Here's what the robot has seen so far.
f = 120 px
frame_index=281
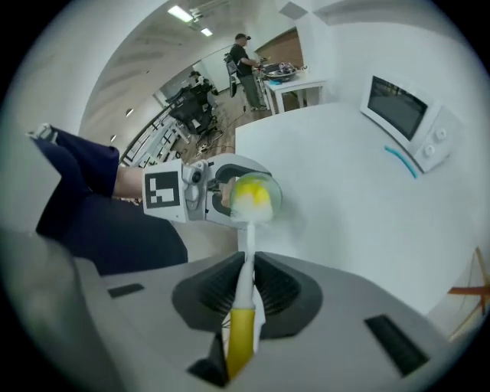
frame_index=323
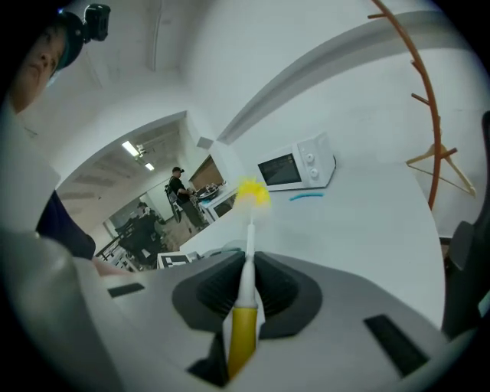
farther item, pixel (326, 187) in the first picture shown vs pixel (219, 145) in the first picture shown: pixel (219, 145) in the first picture shown
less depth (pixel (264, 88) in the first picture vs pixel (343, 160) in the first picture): pixel (343, 160) in the first picture
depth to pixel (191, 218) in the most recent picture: 2361 millimeters
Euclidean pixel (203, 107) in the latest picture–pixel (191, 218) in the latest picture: 2116 millimeters
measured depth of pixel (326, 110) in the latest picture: 571 millimeters
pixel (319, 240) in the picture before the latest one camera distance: 243 millimeters
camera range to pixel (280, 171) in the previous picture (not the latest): 377 millimeters
